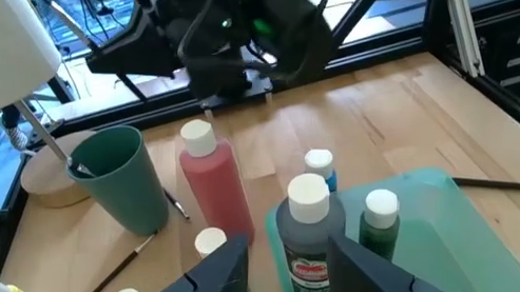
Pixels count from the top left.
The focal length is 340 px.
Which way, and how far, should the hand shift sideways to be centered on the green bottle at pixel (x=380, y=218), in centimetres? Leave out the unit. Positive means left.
-9.2
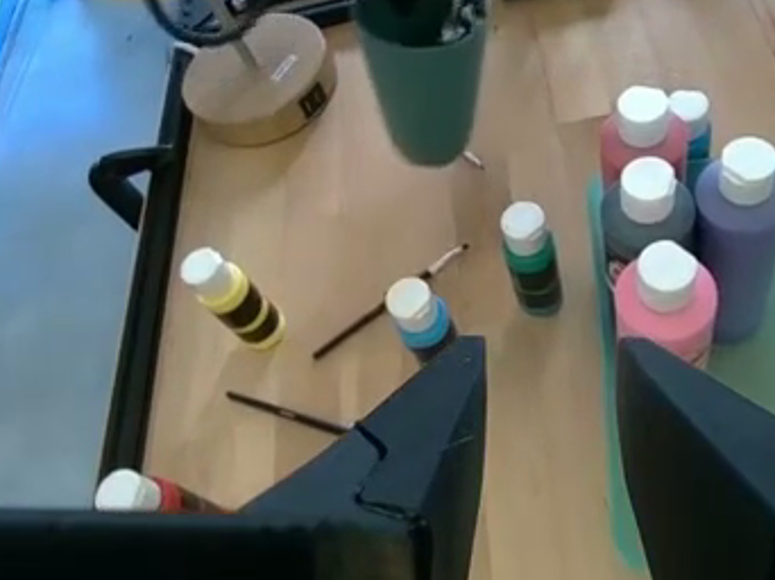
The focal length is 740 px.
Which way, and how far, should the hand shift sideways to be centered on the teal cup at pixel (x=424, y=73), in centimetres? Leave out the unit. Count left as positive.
+4.5
